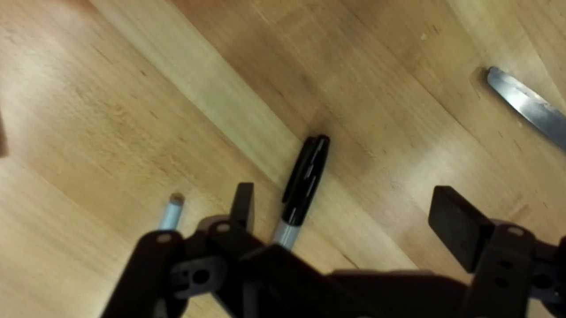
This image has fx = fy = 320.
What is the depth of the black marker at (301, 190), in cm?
17.7
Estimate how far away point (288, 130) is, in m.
0.173
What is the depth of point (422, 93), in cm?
18.0
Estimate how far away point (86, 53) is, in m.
0.150
